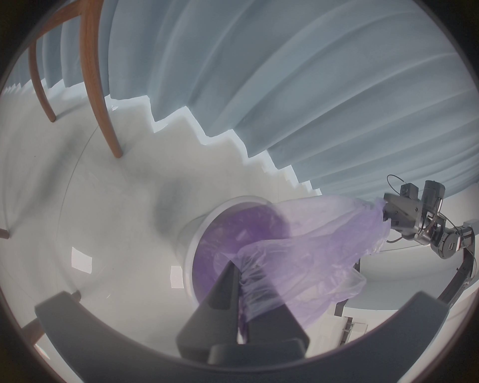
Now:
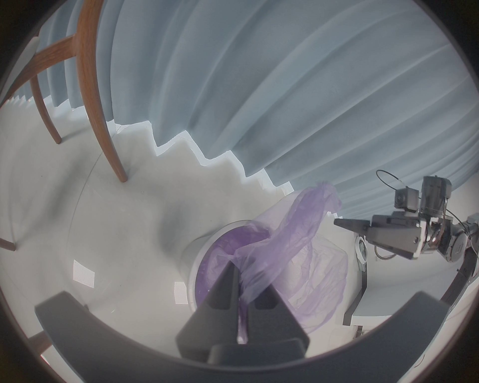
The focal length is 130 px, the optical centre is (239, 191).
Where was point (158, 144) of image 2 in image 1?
[156, 119]
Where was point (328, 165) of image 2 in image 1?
[332, 151]
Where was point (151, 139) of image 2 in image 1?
[149, 114]
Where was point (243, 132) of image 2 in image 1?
[246, 110]
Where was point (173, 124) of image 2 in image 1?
[172, 98]
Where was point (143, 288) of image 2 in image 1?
[138, 272]
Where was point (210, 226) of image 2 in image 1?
[209, 207]
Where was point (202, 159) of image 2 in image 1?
[202, 136]
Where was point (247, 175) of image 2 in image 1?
[249, 156]
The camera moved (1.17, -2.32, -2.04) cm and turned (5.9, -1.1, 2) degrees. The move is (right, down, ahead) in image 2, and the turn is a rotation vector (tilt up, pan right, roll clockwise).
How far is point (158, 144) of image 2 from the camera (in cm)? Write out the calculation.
Match in image 1: (156, 119)
Lens distortion: too large to triangulate
Depth ≈ 37.9 cm
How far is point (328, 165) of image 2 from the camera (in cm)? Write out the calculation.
Match in image 1: (332, 151)
Lens distortion: too large to triangulate
Depth ≈ 55.4 cm
